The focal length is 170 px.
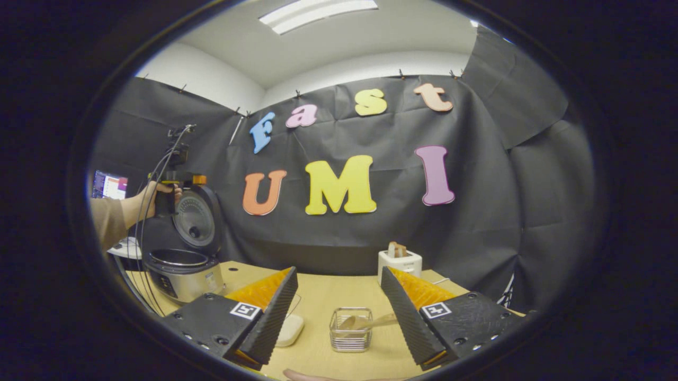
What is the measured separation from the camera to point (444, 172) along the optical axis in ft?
2.272

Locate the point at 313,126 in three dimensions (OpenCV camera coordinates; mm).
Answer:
(-179, -499, 1019)

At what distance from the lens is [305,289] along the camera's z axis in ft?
1.848

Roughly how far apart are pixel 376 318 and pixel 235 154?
1524mm

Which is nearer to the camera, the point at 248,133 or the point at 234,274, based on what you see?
the point at 234,274

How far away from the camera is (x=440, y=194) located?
2.231 ft

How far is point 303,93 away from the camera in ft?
4.109

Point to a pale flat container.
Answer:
(291,329)

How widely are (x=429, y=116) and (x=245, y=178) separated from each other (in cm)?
125.8

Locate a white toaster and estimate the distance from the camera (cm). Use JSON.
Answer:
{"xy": [400, 263], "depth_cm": 47.0}

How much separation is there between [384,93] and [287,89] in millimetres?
1647

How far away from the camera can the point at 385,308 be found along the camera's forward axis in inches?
15.10

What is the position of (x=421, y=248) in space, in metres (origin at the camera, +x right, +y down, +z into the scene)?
(0.372, 0.287, 0.684)

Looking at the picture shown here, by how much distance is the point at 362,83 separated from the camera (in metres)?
1.007

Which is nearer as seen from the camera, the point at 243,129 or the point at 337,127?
the point at 337,127

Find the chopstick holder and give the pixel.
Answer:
(350,329)

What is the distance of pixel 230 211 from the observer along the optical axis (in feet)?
3.200

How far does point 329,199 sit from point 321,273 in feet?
1.428

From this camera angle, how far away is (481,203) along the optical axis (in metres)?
0.607

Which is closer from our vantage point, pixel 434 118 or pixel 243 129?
pixel 434 118

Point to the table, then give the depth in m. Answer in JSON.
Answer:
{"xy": [323, 296], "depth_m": 0.497}
